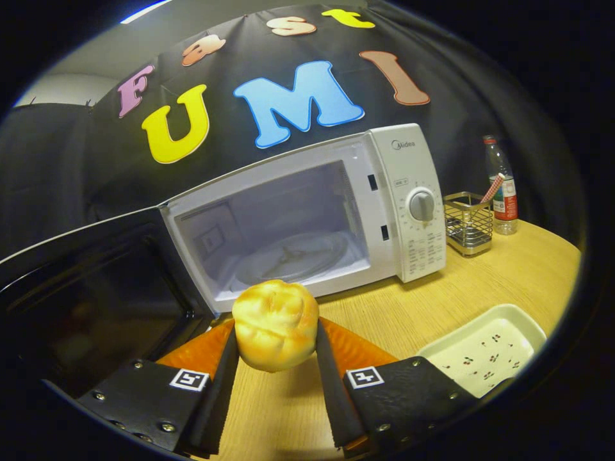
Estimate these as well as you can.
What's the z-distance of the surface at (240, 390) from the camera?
15.6 centimetres

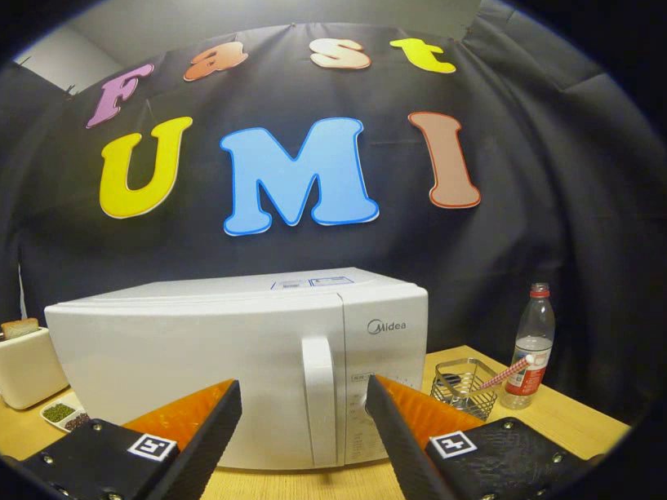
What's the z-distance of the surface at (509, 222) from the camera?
57.1 centimetres

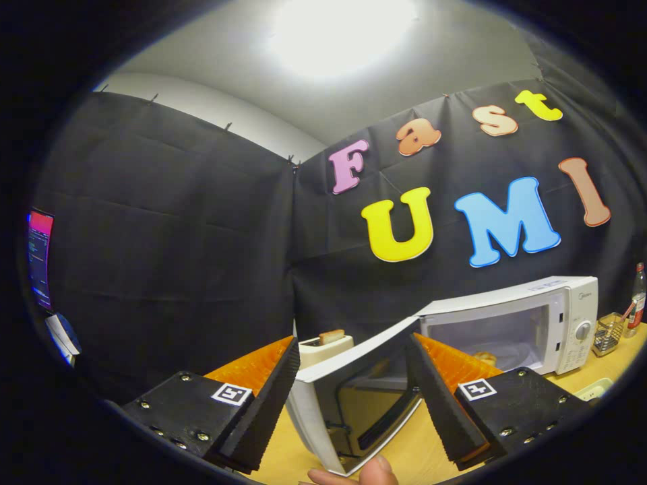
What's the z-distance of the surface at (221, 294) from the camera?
84.4 centimetres

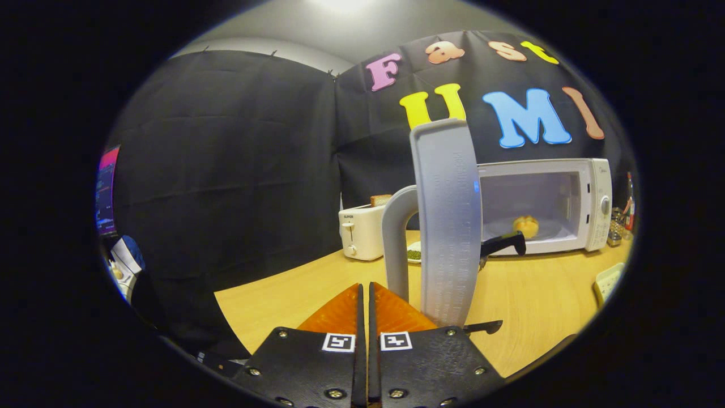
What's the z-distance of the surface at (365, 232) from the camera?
48.7 centimetres

